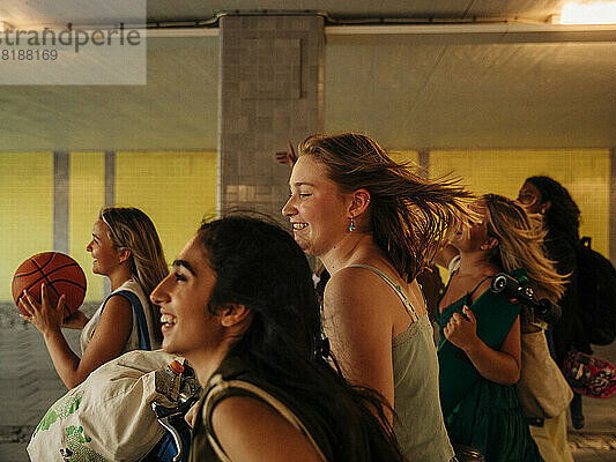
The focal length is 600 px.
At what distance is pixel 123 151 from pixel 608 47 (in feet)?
38.5

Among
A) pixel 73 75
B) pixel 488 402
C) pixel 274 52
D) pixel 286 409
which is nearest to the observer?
pixel 286 409

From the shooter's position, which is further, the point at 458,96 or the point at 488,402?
the point at 458,96

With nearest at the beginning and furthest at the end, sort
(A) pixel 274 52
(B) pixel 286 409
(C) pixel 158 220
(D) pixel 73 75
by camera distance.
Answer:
1. (B) pixel 286 409
2. (A) pixel 274 52
3. (D) pixel 73 75
4. (C) pixel 158 220

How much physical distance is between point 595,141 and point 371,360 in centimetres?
1307

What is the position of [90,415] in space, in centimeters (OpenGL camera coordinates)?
(-59, -50, -163)

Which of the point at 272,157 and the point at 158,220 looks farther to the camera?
the point at 158,220

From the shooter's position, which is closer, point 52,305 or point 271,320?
point 271,320

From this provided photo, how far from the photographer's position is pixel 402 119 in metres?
9.77

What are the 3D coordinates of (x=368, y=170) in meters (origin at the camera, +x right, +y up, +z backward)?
(0.15, 0.15, -1.47)

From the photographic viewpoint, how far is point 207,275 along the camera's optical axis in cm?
110

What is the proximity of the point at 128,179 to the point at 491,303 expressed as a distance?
45.1 ft

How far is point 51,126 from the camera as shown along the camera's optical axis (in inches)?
435

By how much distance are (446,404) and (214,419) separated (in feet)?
5.13

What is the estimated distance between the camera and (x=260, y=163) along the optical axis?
14.3 feet

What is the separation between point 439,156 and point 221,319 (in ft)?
43.8

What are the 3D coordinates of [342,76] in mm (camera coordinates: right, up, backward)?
(408, 1812, -6986)

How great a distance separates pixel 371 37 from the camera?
4.57 m

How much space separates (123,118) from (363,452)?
10.1 metres

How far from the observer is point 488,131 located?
11359 mm

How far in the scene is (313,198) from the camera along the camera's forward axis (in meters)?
1.47

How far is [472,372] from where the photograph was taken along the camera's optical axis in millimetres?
2270

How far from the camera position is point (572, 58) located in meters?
6.37
